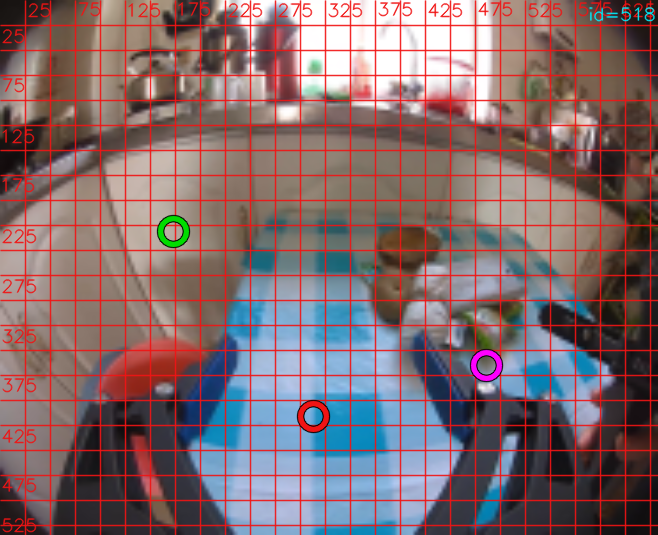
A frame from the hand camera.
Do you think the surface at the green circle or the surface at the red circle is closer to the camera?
Closer: the surface at the red circle

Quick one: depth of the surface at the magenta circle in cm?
That's 21.0 centimetres.

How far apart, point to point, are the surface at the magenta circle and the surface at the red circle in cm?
Somewhere around 18.2 centimetres.

